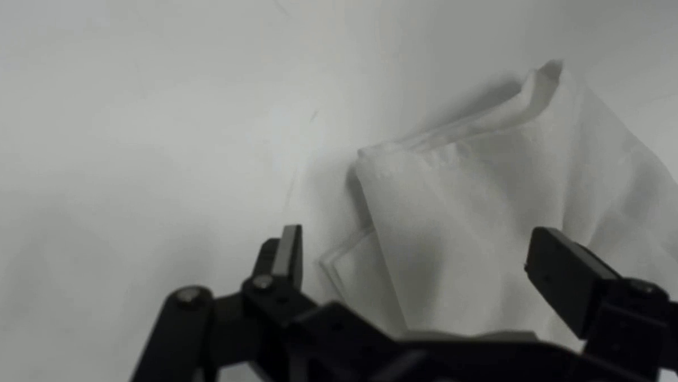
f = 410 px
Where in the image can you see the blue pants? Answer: I can't spot any blue pants.
